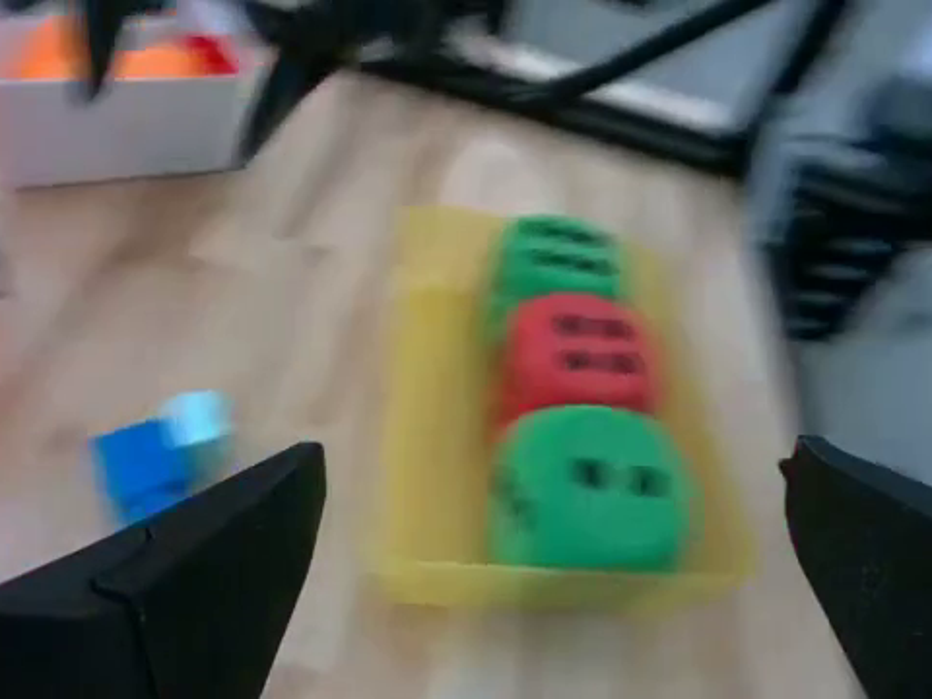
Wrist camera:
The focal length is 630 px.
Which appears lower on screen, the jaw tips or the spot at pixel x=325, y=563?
the spot at pixel x=325, y=563
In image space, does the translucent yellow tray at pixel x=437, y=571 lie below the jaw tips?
yes
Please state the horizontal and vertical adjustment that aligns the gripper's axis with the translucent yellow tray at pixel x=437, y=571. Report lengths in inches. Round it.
left: 1, then down: 5
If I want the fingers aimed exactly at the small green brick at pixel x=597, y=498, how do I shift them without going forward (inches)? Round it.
right: 1, then down: 4
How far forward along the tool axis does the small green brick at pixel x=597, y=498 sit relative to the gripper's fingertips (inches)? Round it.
6
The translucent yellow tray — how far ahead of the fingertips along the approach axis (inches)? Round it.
5
